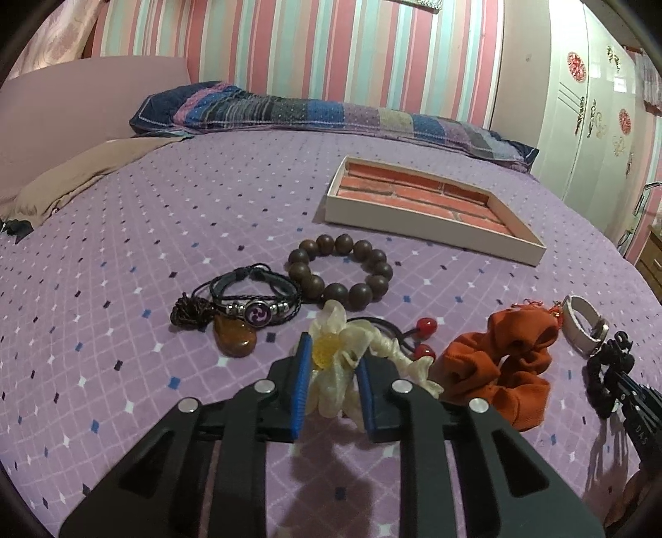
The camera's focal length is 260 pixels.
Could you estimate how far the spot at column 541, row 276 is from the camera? 27.0 cm.
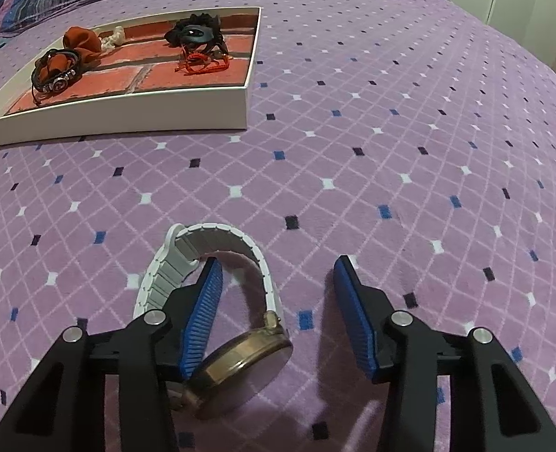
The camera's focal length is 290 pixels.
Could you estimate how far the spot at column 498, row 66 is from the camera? 31.6 cm.
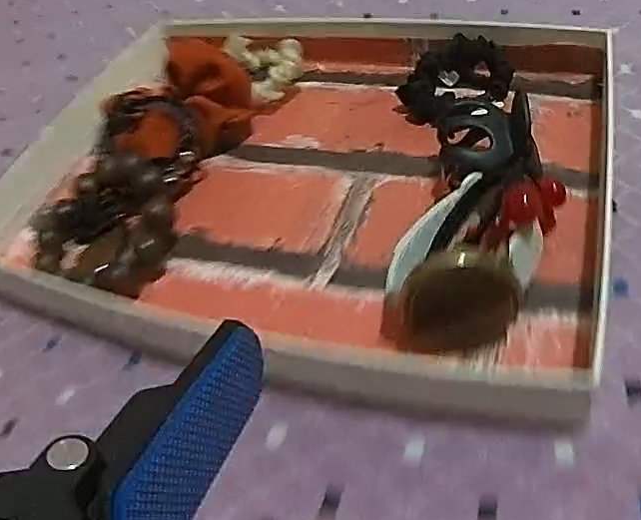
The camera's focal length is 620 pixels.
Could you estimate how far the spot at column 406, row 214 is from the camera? 29.5 cm.
